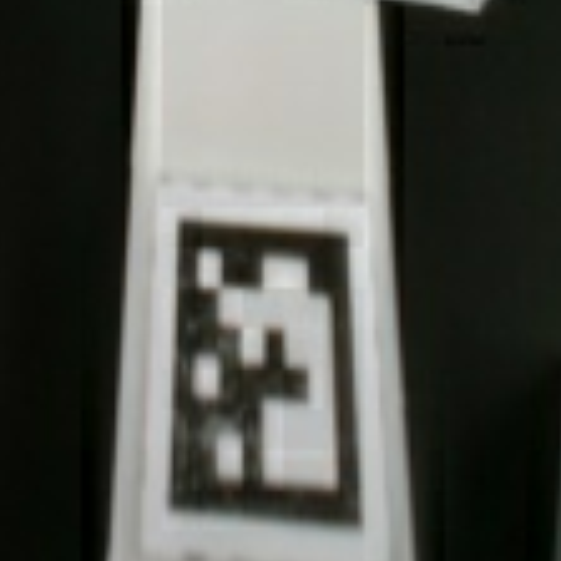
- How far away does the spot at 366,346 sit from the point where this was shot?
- That's 3 inches.
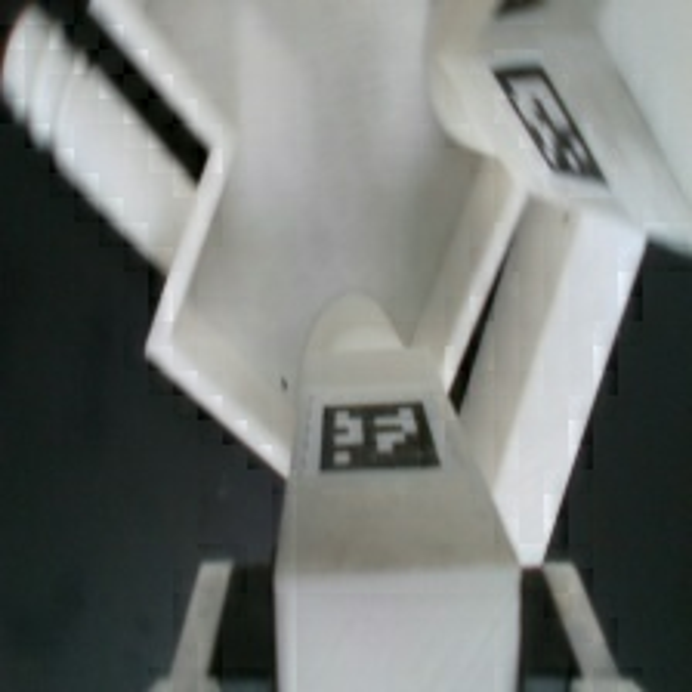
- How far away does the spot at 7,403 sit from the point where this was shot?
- That's 6 inches.
